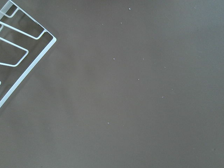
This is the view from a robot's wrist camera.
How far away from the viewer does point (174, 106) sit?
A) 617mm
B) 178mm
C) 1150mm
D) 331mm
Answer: D
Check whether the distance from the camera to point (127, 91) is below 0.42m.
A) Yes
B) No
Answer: A
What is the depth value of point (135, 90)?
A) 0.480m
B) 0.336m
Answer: B
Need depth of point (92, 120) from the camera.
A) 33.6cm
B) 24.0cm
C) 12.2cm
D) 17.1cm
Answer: A
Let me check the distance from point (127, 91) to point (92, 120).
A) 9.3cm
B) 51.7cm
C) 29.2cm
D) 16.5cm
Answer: A
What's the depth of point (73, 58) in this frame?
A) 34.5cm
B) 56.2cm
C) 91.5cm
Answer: A
